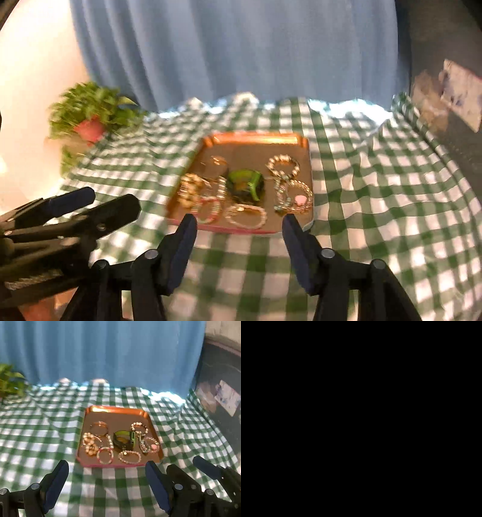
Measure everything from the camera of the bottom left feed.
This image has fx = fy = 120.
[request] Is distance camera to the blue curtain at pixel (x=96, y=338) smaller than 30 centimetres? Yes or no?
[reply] No
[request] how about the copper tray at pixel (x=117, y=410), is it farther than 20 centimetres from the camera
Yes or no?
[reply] Yes
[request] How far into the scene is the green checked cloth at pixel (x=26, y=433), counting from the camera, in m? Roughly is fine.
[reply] 0.33 metres
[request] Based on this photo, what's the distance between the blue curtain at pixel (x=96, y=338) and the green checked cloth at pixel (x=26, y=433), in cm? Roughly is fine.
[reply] 52 centimetres
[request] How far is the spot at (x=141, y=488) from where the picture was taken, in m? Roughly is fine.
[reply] 0.26 metres
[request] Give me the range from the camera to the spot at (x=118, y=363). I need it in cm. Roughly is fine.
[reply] 53 centimetres
